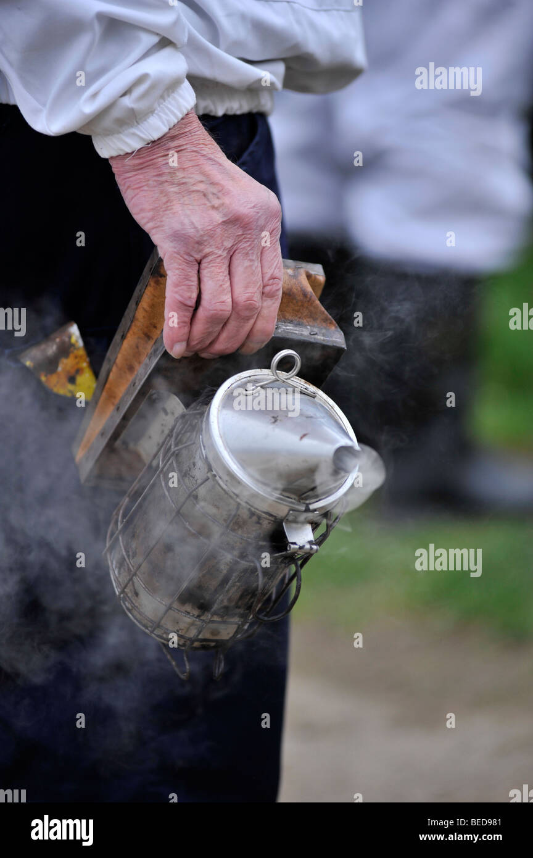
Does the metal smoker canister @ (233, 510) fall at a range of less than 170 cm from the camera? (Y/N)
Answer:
Y.
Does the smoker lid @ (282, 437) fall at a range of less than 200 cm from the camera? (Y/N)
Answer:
Y.
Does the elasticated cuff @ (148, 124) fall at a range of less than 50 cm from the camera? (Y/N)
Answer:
N.
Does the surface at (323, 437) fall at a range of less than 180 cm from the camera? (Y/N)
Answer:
Y.
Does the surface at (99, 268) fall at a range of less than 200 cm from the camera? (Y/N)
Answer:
Y.
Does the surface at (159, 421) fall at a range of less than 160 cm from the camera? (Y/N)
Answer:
Y.
